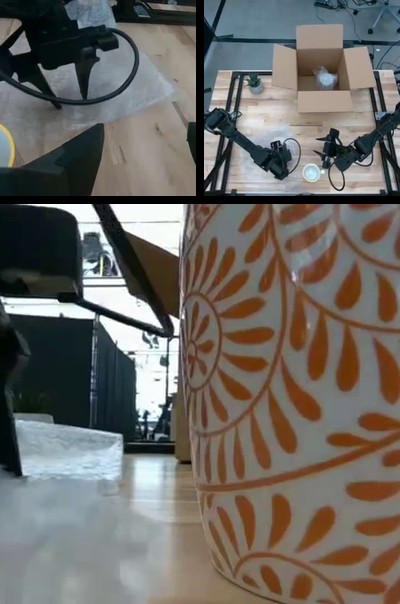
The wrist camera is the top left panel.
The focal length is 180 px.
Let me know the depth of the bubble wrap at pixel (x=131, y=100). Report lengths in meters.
0.322 m.
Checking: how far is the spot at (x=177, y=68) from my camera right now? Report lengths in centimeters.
39.8 cm.
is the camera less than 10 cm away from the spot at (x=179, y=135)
No.
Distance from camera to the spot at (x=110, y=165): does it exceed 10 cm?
Yes.
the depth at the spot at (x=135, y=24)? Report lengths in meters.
0.543 m.
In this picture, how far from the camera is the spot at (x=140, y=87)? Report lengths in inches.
13.7 in.
